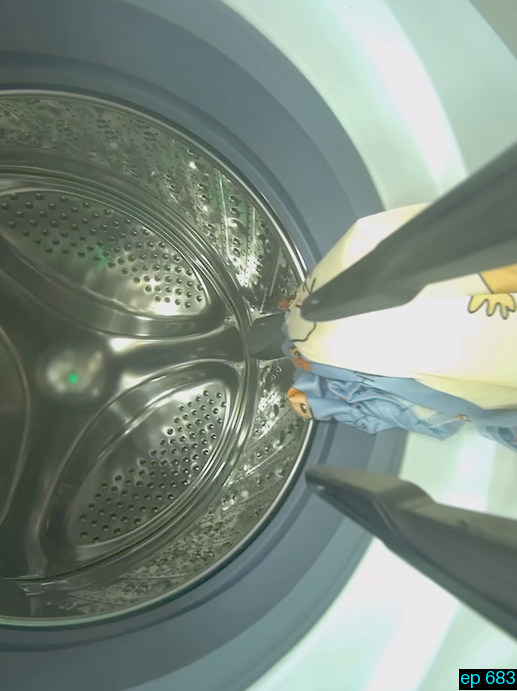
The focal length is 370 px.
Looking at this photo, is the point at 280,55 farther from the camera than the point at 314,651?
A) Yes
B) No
A
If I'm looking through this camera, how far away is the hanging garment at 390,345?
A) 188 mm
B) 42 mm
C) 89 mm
A
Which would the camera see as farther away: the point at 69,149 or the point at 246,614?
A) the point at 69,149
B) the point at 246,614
A
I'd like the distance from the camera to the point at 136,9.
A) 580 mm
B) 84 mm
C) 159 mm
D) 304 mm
C
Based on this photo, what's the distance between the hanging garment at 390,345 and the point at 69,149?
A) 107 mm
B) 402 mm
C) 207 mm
B
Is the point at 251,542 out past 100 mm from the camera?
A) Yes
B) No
A
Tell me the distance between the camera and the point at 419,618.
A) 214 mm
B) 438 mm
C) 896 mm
A
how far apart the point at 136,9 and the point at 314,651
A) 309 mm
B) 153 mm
A
